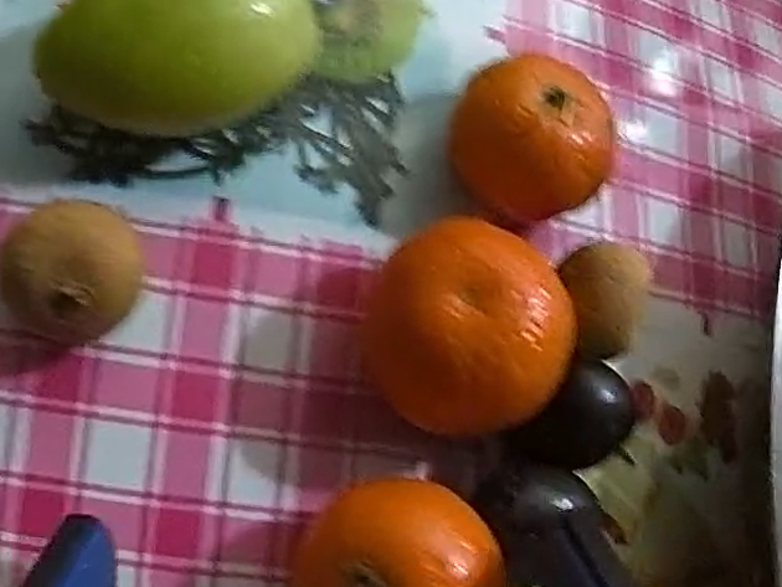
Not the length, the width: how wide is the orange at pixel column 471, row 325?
38 mm
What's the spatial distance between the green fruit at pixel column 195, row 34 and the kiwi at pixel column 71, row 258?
45 mm
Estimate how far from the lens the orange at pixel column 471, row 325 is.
128 mm
